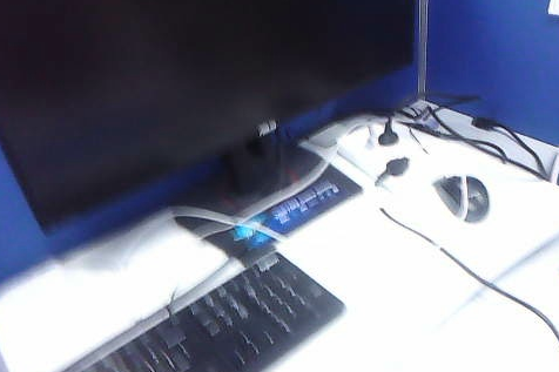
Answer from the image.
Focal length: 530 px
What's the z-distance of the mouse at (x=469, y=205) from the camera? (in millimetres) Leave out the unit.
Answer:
752
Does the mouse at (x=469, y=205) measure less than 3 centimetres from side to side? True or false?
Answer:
false
